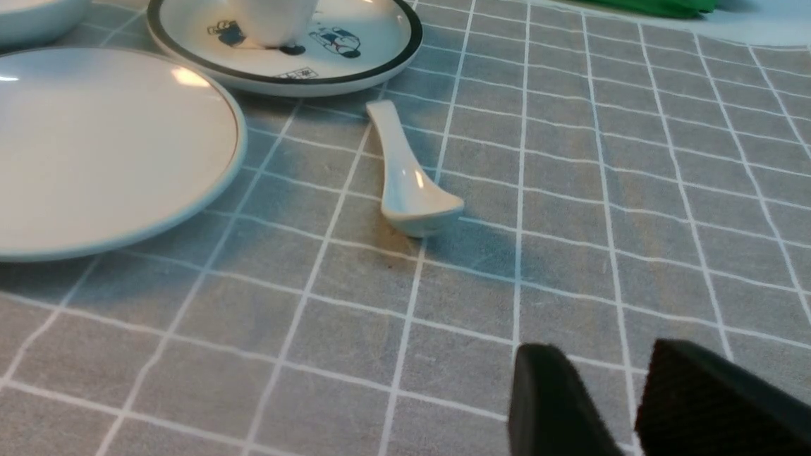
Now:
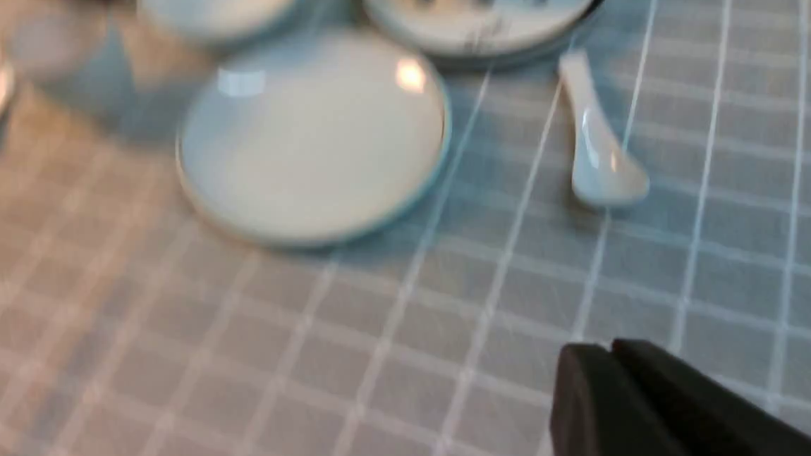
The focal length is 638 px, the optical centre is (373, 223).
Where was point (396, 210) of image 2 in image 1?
[167, 218]
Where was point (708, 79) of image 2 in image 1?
[512, 139]
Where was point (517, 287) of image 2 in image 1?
[319, 318]
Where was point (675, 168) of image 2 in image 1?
[489, 208]
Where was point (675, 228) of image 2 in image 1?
[494, 262]
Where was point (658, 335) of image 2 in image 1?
[485, 372]
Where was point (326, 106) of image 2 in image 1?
[92, 118]
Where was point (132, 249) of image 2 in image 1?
out of view
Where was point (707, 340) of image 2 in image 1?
hidden
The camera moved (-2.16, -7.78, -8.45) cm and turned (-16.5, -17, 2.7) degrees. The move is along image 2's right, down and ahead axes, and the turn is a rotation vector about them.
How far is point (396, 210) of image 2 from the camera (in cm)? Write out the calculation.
Match in image 1: (167, 218)
Lens distortion: small
Corrected for the turn = (167, 218) rotated by (16.5, 17, -2.7) degrees = (355, 38)
Parallax in y = 38 - 210 = -172 px
Pixels from centre = 38 - 223 = -185 px
Depth = (focal length * move down - pixels from centre * move ahead) / parallax = (638 * (-7.78) - (-185) * (-8.45)) / (-172) = (-4963.64 - 1563.25) / (-172) = -6526.89 / (-172) = 37.9 cm
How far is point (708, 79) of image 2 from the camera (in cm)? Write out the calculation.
Match in image 1: (512, 139)
Lens distortion: small
Corrected for the turn = (512, 139) rotated by (16.5, 17, -2.7) degrees = (747, -101)
Parallax in y = -101 - 79 = -180 px
Pixels from centre = -101 - 223 = -324 px
Depth = (focal length * move down - pixels from centre * move ahead) / parallax = (638 * (-7.78) - (-324) * (-8.45)) / (-180) = (-4963.64 - 2737.8) / (-180) = -7701.44 / (-180) = 42.8 cm
